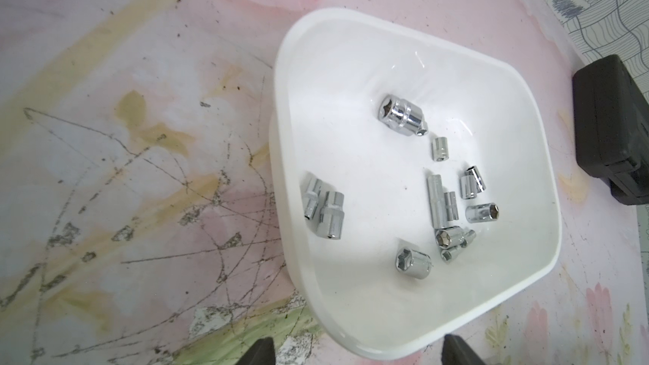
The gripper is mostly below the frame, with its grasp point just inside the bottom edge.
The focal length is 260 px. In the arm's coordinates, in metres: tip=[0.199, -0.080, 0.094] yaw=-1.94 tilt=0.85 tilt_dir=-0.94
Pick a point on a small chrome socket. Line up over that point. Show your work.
Small chrome socket: pixel (399, 114)
Where the gripper would land: (343, 344)
Offset right in the image: about 0.071 m
Offset up in the image: about 0.142 m
Image right, in the arm's axes = (cos(yaw), sin(yaw)) = (cos(-1.94), sin(-1.94)) = (-0.361, -0.933)
Image up, in the arm's axes = (-sin(yaw), cos(yaw)) = (0.933, -0.361)
Move = offset right * image right + offset up * image up = 0.071 * (-0.361, -0.933) + 0.142 * (0.933, -0.361) = (0.107, -0.118) m
Target = tip + move = (0.199, -0.080) + (0.107, -0.118) = (0.306, -0.198) m
Distance to move = sqrt(0.107^2 + (-0.118)^2) = 0.159 m
Already lined up (within 0.02 m)? 0.159 >= 0.02, so no
